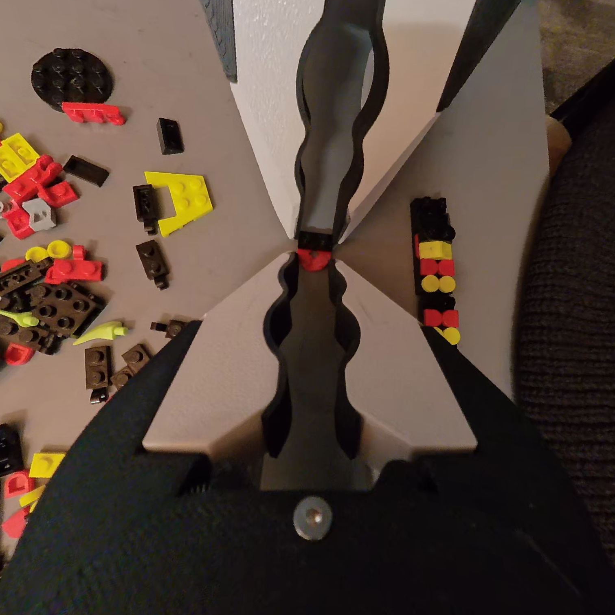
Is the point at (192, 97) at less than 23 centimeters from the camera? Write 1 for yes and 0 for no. 1
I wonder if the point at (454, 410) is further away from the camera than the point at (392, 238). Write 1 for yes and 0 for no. 0
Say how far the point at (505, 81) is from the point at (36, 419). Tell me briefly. 28.9 centimeters
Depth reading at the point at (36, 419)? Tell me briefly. Close to 13.1 centimeters.
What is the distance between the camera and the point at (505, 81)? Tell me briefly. Looks like 18.5 centimeters.
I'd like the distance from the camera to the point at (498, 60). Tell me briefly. It's about 18.7 centimeters away.
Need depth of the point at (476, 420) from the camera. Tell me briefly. 6.9 centimeters.
